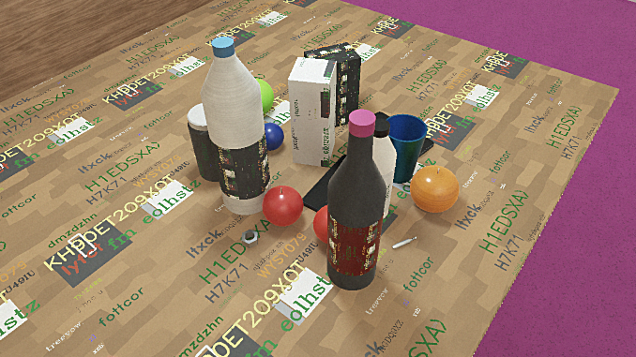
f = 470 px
1. Please report the distance between the lens and the cup at <406, 148>. A rough figure will do.
31 in
2. Compared with the spot at pixel <259, 318>, is the ball at <273, 136> closer to the camera?
nope
3. I'm wondering how far the bottle at <355, 209> is from the spot at pixel <567, 267>. A rough figure will do.
59 in
4. How far from the camera would you say the nut at <251, 242> is? A rough figure will do.
30 in
5. Please tell me the depth of the spot at pixel <567, 267> as seen from the camera. A rough figure will do.
69 in
